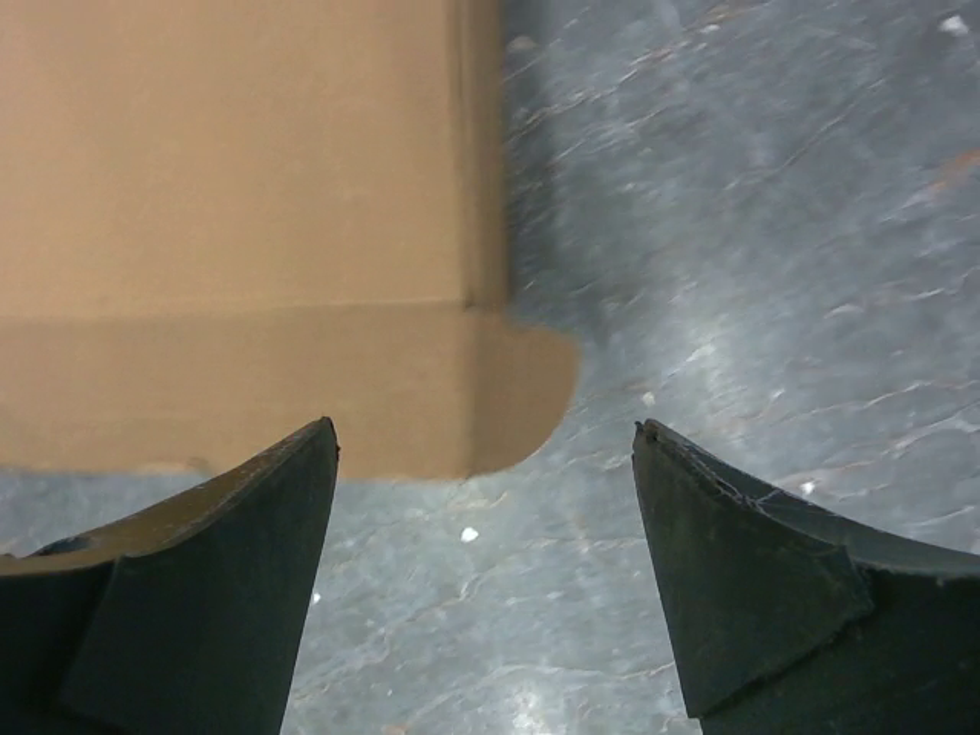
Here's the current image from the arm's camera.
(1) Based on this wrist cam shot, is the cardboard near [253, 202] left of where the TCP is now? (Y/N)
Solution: Y
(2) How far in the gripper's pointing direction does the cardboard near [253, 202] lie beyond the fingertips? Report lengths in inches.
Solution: 4 inches
